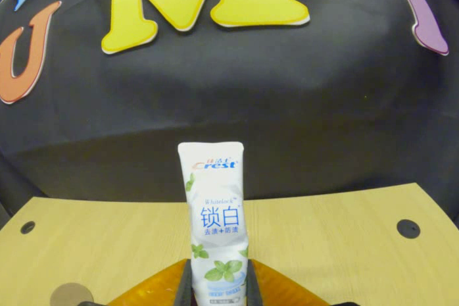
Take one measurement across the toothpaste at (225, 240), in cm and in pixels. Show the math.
Physical span ≈ 3.4 cm
Edge pixels: (190, 242), (248, 239)
Span in pixels = sqrt((248 - 190)^2 + (242 - 239)^2) = 58 px
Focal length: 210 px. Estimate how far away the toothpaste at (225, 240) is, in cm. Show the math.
Depth = focal length * physical span / span in pixels = 210 * 3.4 / 58 = 12.3 cm
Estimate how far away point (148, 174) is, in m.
0.413
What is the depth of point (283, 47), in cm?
25.5
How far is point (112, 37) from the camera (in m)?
0.269
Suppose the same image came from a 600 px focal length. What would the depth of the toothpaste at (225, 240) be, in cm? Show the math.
Depth = focal length * physical span / span in pixels = 600 * 3.4 / 58 = 35.2 cm
